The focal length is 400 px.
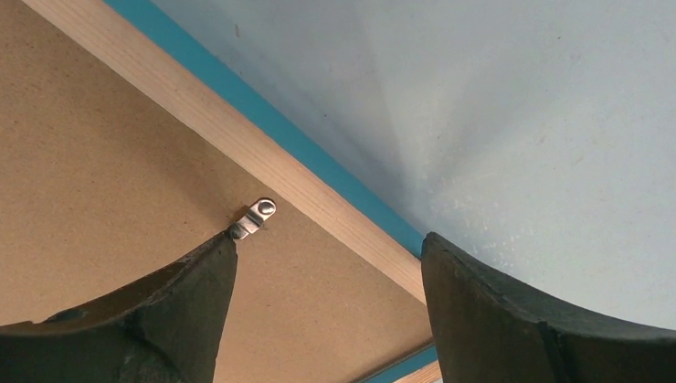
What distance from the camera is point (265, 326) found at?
0.631 feet

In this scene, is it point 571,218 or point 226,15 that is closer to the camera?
point 226,15

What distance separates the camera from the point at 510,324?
76 millimetres

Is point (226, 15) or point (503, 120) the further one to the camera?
point (503, 120)

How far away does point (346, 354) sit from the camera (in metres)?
0.206

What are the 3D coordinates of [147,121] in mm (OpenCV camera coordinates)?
(-64, -24, 132)

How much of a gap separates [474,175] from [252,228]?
8.9 cm

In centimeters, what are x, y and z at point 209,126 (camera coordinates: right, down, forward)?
(-4.0, -2.0, 12.1)

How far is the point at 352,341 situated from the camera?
0.199m

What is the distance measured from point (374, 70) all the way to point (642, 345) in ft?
0.337

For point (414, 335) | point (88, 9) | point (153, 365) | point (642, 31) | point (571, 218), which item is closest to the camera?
point (153, 365)

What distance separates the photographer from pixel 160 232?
0.159m

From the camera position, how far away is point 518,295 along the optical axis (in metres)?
0.087

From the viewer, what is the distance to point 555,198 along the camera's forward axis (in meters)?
0.159

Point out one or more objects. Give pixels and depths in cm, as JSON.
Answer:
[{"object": "rail", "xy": [242, 143], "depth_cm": 12.5}]

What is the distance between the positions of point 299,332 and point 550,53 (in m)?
0.159

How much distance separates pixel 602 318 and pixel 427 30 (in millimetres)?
90

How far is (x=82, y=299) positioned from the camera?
178mm
